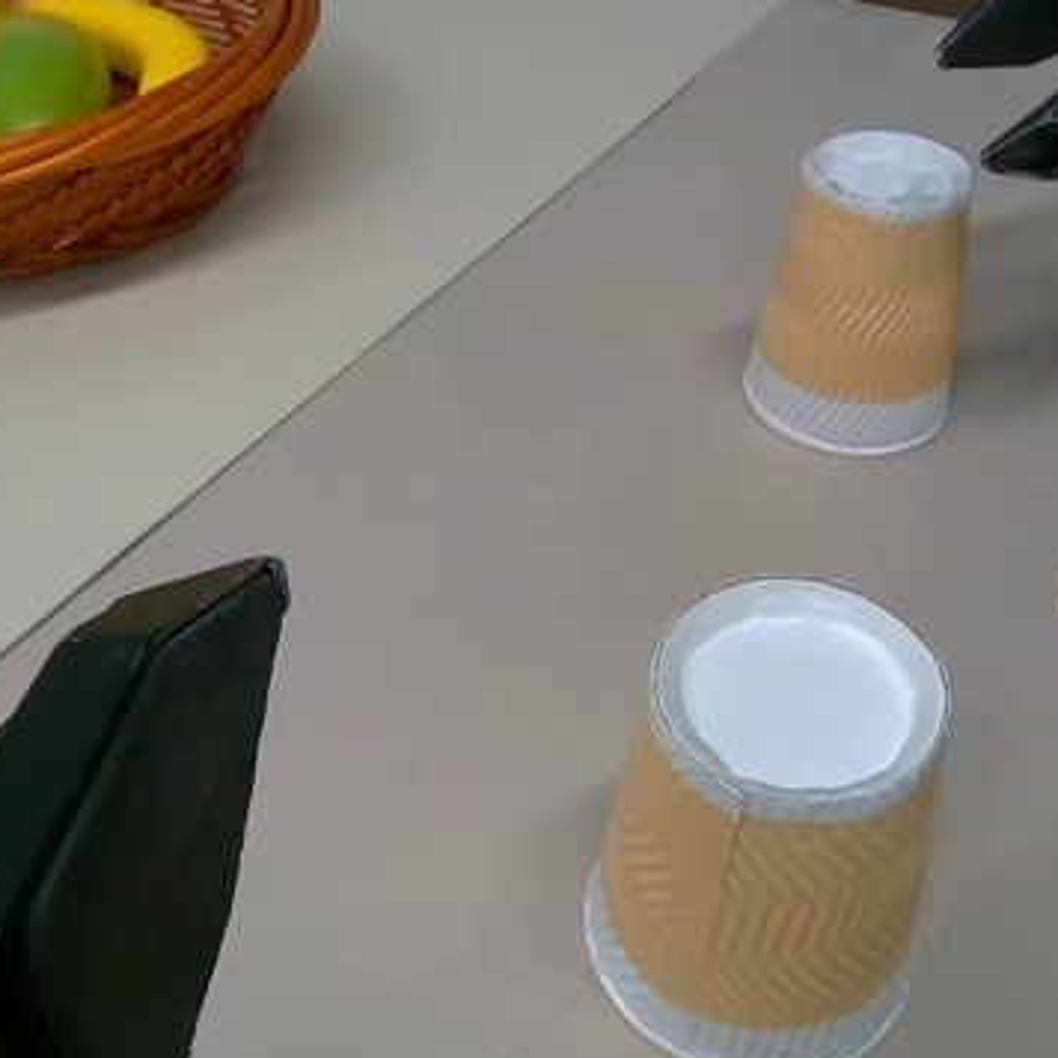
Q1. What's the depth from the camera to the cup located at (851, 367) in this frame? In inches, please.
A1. approximately 14.1 in

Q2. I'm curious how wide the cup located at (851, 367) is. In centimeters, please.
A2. approximately 5.5 cm

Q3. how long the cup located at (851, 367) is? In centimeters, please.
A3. approximately 9.9 cm

